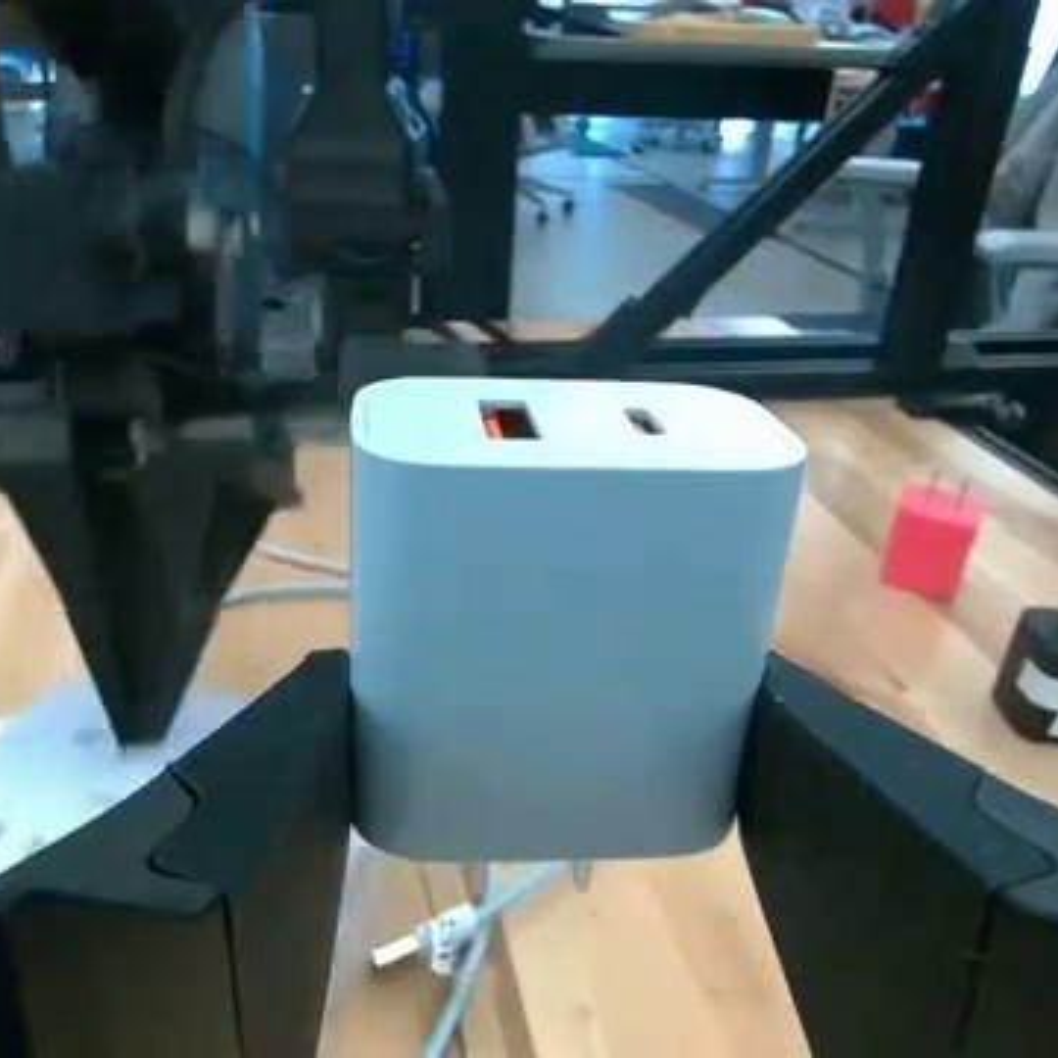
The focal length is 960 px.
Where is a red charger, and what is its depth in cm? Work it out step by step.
Pixel: (941, 515)
Edges: (914, 590), (947, 490)
Size in pixels = √((947 − 914)² + (590 − 490)²) = 105 px
True size ≈ 4.8 cm
Distance = focal length × true size / size in pixels = 960 × 4.8 / 105 = 43.9 cm
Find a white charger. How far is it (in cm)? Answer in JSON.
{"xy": [568, 504], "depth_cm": 8.4}
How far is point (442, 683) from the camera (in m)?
0.090
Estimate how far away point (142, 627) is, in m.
0.235
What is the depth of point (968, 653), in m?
0.391
